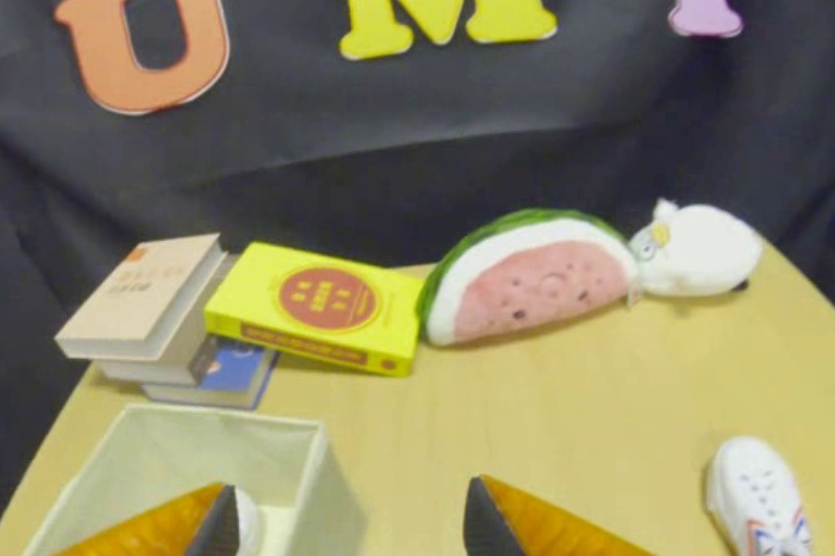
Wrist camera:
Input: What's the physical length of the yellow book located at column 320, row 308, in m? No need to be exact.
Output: 0.26
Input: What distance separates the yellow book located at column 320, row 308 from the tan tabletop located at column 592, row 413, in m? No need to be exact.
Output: 0.36
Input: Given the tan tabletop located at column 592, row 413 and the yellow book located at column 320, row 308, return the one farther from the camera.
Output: yellow book
